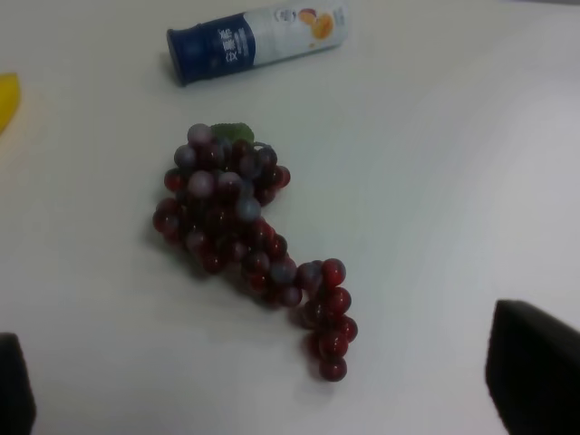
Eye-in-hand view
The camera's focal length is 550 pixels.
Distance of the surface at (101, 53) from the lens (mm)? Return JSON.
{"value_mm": 551}
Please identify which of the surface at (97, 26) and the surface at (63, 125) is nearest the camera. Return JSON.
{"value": "surface at (63, 125)"}
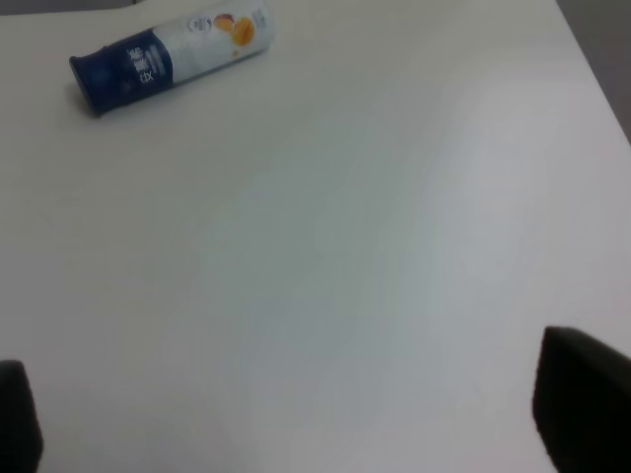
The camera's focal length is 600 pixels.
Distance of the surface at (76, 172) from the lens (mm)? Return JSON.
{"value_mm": 482}
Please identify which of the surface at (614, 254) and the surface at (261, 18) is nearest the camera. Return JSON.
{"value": "surface at (614, 254)"}
